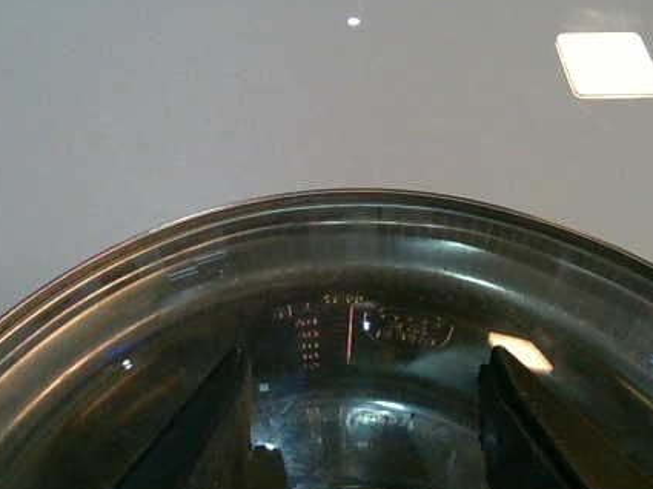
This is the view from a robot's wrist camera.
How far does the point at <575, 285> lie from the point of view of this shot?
Approx. 17.7 cm.
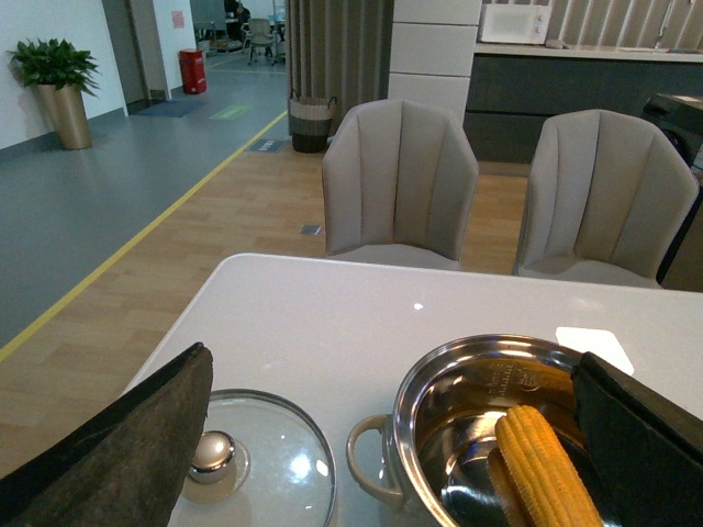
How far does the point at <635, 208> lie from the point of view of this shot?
Approx. 133.2 cm.
